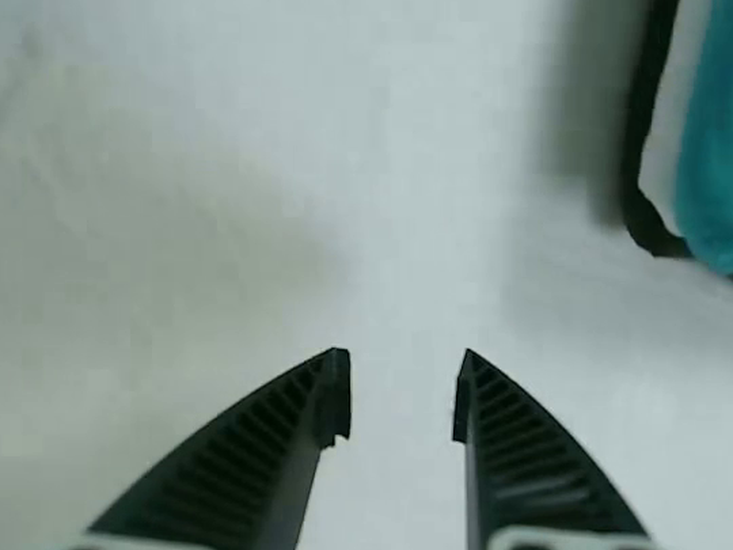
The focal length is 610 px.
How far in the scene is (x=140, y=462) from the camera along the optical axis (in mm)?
163

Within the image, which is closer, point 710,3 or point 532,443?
point 532,443

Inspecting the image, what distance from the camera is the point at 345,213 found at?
0.173 meters

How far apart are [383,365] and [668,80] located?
0.108 m

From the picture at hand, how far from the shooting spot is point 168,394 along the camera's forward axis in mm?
164

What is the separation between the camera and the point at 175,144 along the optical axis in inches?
6.62

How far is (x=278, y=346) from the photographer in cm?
16.9

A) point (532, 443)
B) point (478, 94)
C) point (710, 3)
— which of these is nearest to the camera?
point (532, 443)

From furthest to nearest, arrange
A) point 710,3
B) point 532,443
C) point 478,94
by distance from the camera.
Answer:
point 478,94 > point 710,3 > point 532,443

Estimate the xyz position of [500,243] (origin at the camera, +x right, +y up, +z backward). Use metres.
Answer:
(0.039, 0.009, -0.179)

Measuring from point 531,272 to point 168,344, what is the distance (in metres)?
0.104

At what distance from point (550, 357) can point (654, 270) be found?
43 mm

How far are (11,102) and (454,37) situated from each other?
0.400 feet

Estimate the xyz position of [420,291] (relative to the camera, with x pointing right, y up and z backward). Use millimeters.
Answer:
(15, -5, -175)

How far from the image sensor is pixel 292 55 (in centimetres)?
17.4

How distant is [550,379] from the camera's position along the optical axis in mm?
178

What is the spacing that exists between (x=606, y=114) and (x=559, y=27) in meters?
0.030

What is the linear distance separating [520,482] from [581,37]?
0.481 ft

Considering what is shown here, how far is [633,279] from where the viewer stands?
18.3 cm

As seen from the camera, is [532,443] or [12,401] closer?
[532,443]

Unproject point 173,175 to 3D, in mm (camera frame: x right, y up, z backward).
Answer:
(-52, 27, -168)

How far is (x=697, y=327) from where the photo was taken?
0.607 ft

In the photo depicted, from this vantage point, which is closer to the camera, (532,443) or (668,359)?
(532,443)
